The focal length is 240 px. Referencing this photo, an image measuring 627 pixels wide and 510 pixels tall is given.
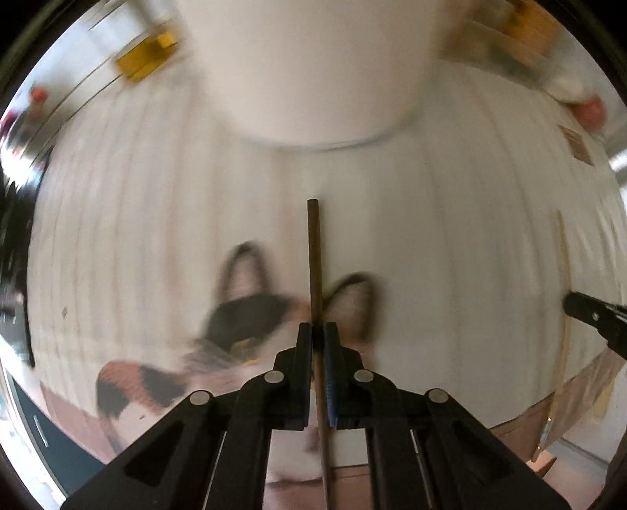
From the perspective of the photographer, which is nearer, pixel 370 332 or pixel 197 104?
pixel 370 332

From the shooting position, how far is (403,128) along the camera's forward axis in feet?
0.47

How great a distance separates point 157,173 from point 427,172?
0.620ft

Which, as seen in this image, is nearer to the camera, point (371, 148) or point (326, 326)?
point (326, 326)

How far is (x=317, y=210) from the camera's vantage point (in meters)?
0.13

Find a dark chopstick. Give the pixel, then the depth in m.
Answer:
(314,251), 0.126 m

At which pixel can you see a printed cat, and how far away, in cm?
(250, 325), 11.8 cm

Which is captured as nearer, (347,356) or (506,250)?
(347,356)

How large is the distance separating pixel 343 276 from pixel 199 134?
146mm

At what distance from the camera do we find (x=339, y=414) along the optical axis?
0.06 m

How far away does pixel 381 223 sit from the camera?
0.13 m

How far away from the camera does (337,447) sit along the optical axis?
108 mm

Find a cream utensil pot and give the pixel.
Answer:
(313, 66)

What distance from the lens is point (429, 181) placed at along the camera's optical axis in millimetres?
135

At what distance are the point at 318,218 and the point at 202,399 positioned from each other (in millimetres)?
104

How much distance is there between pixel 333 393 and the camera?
0.07 meters

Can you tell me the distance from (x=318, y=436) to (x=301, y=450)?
0.047 ft

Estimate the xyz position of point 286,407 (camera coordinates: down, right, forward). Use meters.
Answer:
(0.044, -0.009, 0.065)

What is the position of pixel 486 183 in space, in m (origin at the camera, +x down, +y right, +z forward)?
(-0.059, 0.125, 0.136)

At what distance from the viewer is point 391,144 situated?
14.1cm
